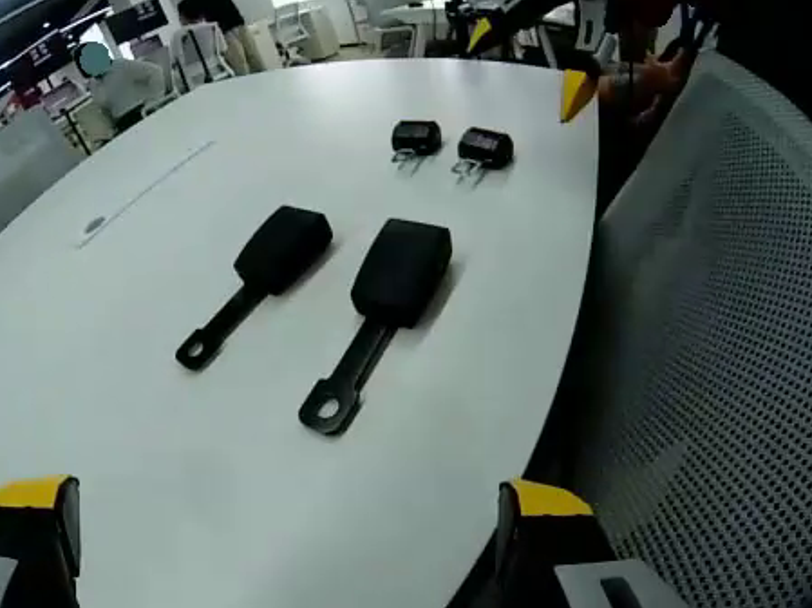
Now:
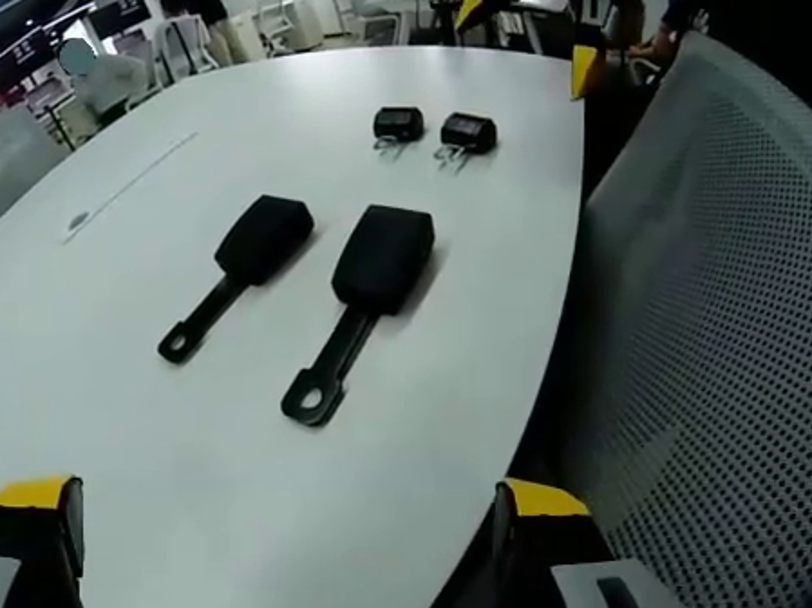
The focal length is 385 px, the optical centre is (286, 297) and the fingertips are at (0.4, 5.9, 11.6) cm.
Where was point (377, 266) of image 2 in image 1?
[395, 279]
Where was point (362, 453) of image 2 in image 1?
[376, 463]
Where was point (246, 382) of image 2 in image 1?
[264, 391]
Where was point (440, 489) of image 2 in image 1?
[451, 500]
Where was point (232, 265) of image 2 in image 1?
[251, 274]
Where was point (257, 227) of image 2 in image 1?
[277, 237]
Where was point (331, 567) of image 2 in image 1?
[344, 572]
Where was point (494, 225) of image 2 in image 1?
[510, 240]
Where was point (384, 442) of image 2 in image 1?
[399, 452]
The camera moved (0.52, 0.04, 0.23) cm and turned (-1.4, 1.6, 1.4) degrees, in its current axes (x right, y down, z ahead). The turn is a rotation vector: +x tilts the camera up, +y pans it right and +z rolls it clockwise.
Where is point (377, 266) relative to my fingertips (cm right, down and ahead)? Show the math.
In image 1: (395, 279)
Lens distortion: small
With the camera's turn undone = (395, 279) rotated by (1.4, -1.6, -1.4) degrees = (383, 267)
Disparity in x = 383 - 377 = 6 px, too small to triangulate
Depth by eye ≈ 22.9 cm
Right of the camera = (x - centre x) * depth / focal length = (377 - 286) * 22.9 / 385 = 5.4 cm
Down from the camera = (y - centre y) * depth / focal length = (266 - 297) * 22.9 / 385 = -1.8 cm
Offset = (right, down, depth) - fingertips = (5.4, -1.8, 22.9) - (0.4, 5.9, 11.6) = (5.0, -7.7, 11.3) cm
If I closed now, would that point be between the fingertips? no
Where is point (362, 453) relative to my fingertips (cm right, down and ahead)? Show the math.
In image 1: (376, 463)
Lens distortion: too large to triangulate
Depth by eye ≈ 18.2 cm
Right of the camera ≈ 3.9 cm
Down from the camera ≈ 7.9 cm
Offset = (right, down, depth) - fingertips = (3.9, 7.9, 18.2) - (0.4, 5.9, 11.6) = (3.5, 2.0, 6.6) cm
If I closed now, would that point be between the fingertips? no
